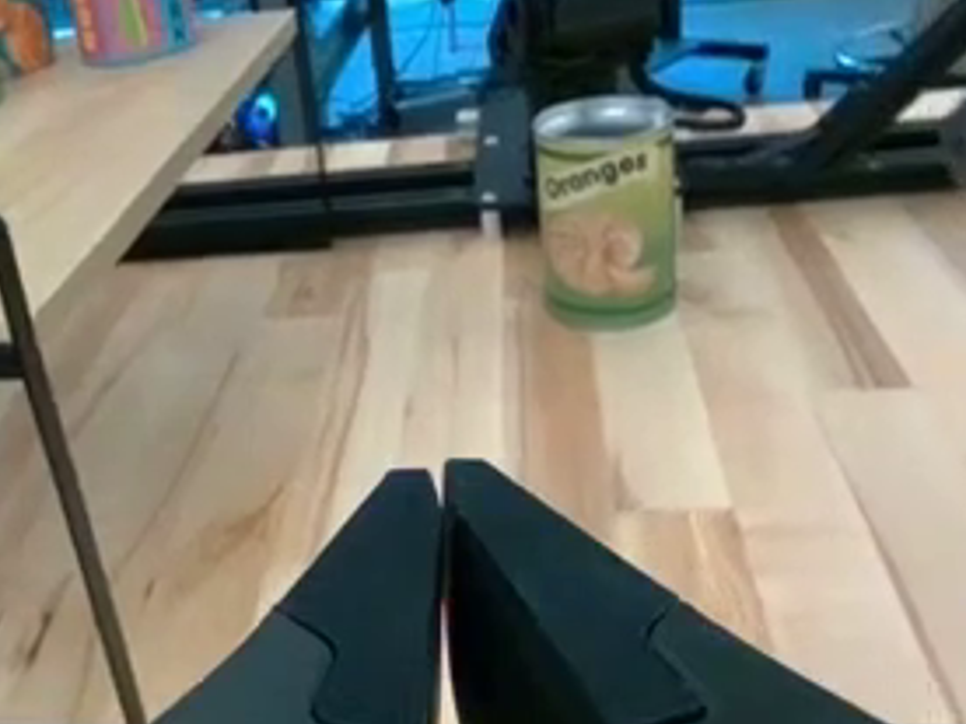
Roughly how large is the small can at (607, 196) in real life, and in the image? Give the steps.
Physical size ≈ 11.1 cm
Edge pixels: (600, 100), (617, 327)
Size in the image = √((617 - 600)² + (327 - 100)²) = 228 px
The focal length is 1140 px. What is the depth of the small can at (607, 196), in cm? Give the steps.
Distance = focal length · physical size / size in the image = 1140 · 11.1 / 228 = 55.5 cm
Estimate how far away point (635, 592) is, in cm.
7.6
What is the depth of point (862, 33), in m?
3.352
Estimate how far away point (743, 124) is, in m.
0.739
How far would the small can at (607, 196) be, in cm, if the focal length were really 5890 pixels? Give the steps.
Distance = focal length · physical size / size in the image = 5890 · 11.1 / 228 = 286.8 cm
